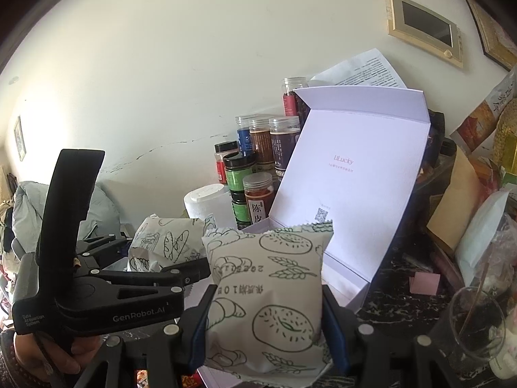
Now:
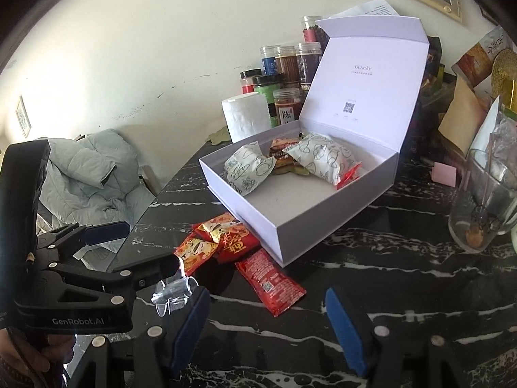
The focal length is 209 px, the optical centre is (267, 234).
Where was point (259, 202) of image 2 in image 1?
hidden
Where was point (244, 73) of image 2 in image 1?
[218, 147]
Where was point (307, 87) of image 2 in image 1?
[281, 173]
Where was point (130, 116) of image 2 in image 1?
[112, 172]
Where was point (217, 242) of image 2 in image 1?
hidden
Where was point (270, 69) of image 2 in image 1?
[245, 144]
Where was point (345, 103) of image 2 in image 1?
[318, 209]
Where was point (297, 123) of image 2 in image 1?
[266, 222]
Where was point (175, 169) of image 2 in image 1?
hidden
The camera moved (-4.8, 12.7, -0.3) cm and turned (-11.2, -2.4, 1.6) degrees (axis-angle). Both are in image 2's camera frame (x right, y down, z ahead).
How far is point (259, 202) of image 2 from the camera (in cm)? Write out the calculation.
Match in image 1: hidden, so can't triangulate
Depth by eye: about 29.7 cm
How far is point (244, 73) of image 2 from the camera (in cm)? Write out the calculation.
Match in image 1: (218, 147)
Lens distortion: too large to triangulate
Depth by eye: about 44.0 cm
